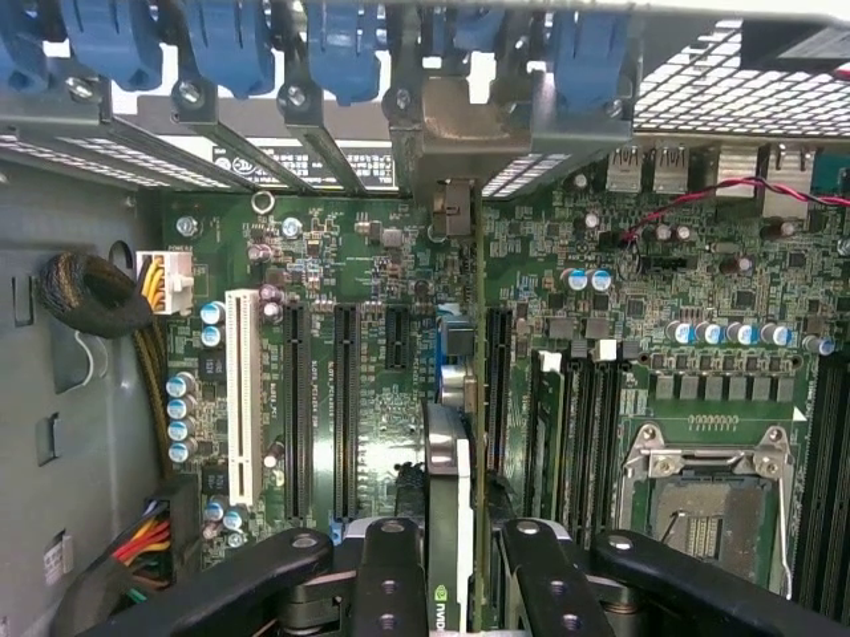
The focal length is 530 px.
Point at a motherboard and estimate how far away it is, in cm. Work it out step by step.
Location: (651, 378)
Opposite edges: (169, 362), (815, 393)
Size in the image = √((815 - 169)² + (393 - 362)²) = 647 px
Actual size ≈ 27.3 cm
Distance = focal length × actual size / size in the image = 530 × 27.3 / 647 = 22.4 cm
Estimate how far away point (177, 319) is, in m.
0.21
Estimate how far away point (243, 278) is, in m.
0.21
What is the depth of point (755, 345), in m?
0.22
